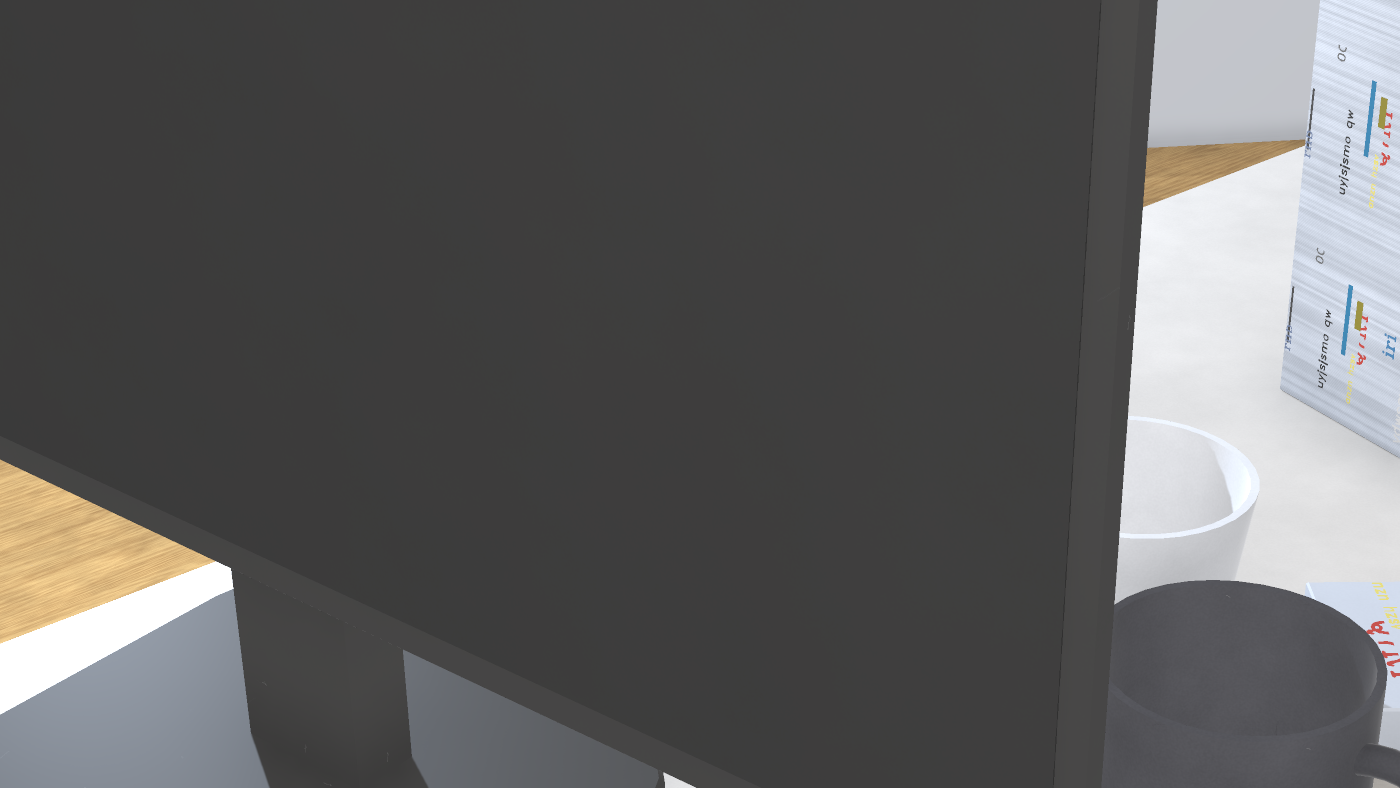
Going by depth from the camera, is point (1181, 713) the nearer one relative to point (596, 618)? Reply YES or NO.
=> NO.
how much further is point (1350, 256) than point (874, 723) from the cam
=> 401 mm.
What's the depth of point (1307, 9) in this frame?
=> 3476 mm.
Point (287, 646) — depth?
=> 825 mm.
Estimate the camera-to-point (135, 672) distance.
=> 896 mm.
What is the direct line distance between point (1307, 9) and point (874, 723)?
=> 3018 mm.
